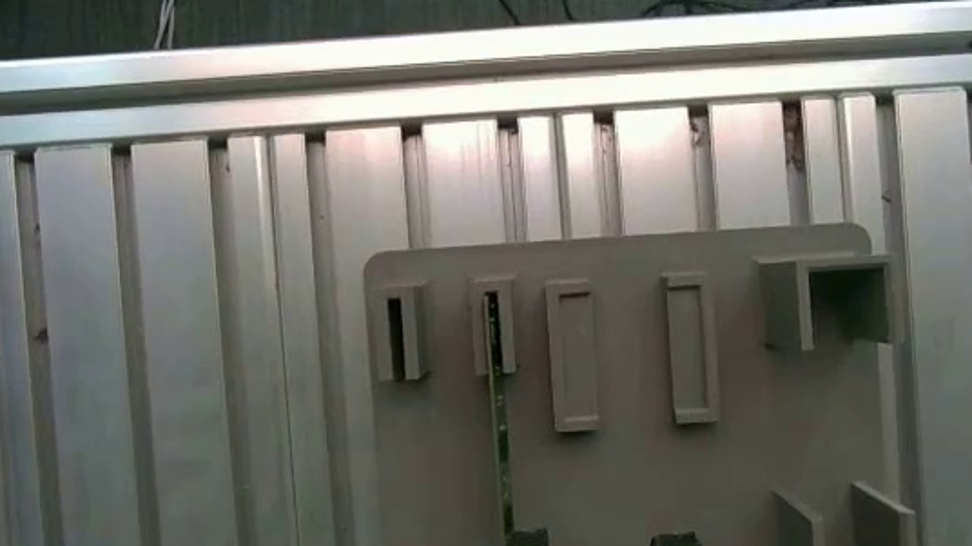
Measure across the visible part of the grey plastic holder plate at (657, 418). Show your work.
Actual size ≈ 20.5 cm
Edges: (380, 490), (882, 458)
Size in pixels = √((882 - 380)² + (490 - 458)²) = 503 px
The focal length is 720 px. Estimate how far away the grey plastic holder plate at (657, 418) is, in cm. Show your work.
Depth = focal length · actual size / size in pixels = 720 · 20.5 / 503 = 29.3 cm
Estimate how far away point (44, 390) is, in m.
0.294
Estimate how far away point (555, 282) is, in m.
0.280
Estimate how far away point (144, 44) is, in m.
1.113
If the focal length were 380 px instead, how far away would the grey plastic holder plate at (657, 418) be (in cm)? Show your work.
Depth = focal length · actual size / size in pixels = 380 · 20.5 / 503 = 15.5 cm
